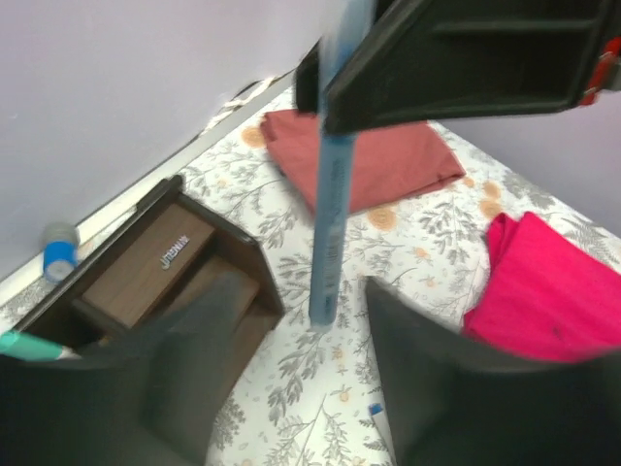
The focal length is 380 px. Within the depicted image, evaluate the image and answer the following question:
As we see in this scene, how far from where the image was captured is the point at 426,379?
0.198 ft

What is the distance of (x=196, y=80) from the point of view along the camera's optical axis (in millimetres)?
471

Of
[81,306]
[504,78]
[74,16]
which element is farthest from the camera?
[74,16]

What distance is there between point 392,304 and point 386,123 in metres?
0.051

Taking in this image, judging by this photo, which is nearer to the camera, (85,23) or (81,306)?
(81,306)

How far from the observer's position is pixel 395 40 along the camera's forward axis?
3.74 inches

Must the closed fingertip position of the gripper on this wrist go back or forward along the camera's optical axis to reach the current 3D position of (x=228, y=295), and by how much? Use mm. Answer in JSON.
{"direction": "back", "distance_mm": 33}

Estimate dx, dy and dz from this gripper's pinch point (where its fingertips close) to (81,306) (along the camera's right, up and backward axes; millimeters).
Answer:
(-134, -25, -81)

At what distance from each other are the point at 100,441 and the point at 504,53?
134 mm

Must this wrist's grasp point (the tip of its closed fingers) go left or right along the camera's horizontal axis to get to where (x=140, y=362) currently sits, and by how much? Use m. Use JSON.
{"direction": "left", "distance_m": 0.026}

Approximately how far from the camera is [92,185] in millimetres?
407

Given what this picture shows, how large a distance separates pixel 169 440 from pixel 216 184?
0.419 metres

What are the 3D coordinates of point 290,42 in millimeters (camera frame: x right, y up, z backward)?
(-20, 312, -607)

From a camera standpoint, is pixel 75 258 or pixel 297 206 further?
pixel 297 206

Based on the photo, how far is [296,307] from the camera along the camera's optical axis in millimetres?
407

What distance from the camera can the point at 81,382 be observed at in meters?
0.043

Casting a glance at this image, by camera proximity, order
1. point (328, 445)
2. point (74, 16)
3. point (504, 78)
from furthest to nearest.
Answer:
1. point (328, 445)
2. point (74, 16)
3. point (504, 78)

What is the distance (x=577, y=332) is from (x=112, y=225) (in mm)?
555

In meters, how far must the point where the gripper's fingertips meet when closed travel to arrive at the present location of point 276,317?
0.210

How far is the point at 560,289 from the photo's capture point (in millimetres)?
482

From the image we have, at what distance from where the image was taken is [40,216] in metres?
0.369

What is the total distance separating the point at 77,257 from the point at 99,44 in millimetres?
199

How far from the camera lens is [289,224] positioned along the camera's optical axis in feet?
1.509

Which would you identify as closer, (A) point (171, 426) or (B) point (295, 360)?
(A) point (171, 426)

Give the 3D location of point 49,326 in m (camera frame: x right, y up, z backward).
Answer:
(-0.149, -0.053, -0.222)

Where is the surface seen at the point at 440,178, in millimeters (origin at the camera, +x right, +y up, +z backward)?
(192, 82, -532)

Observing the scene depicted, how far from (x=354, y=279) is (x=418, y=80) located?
351mm
